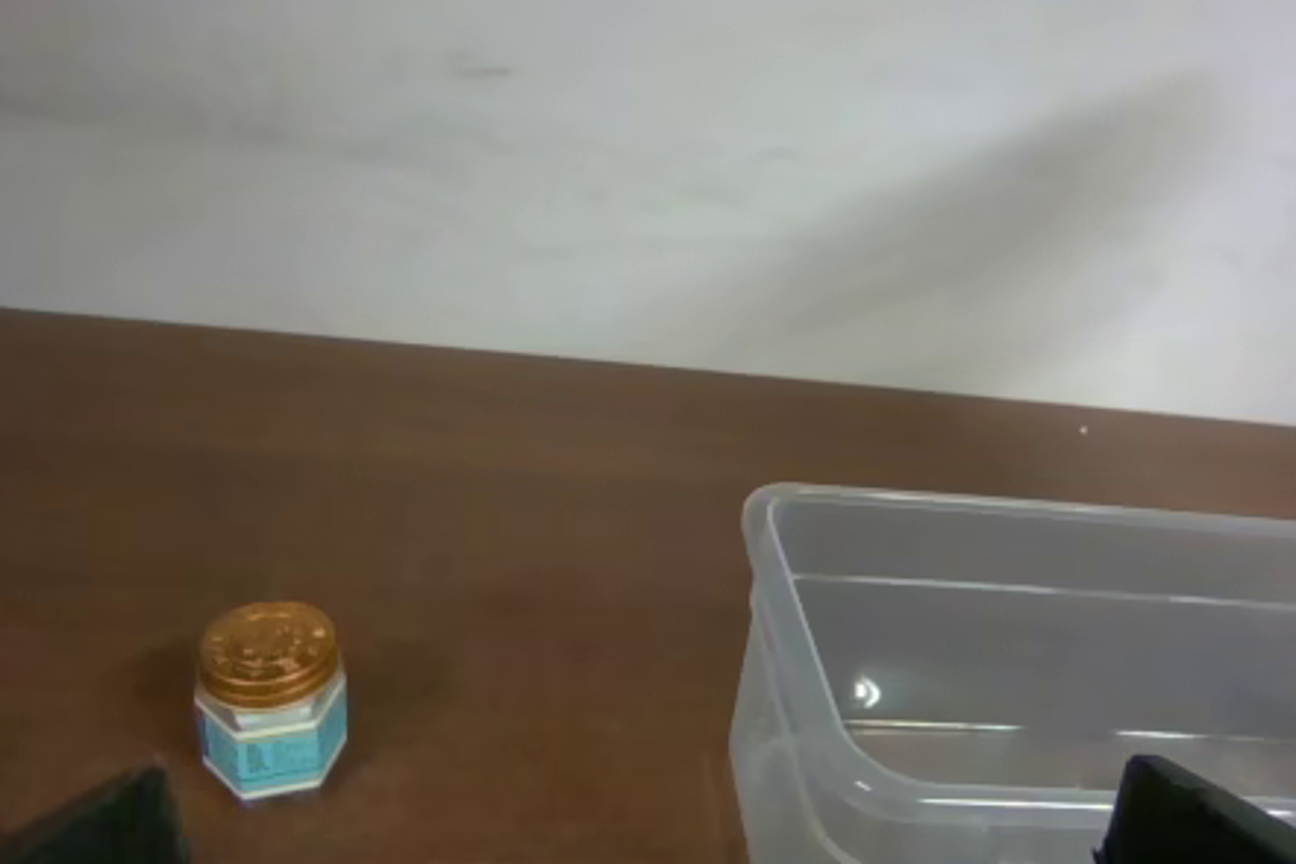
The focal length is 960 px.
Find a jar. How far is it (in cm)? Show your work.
Position in the image: (271, 674)
Edge pixels: (270, 603), (270, 794)
Apparent size = 794 - 603 = 191 px
Real size: about 5.8 cm
Distance = focal length * real size / apparent size = 960 * 5.8 / 191 = 29.2 cm
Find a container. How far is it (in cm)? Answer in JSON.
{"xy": [1000, 645], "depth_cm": 35.0}
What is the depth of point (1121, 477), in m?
0.591
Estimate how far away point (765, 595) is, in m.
0.275
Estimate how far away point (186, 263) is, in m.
0.578
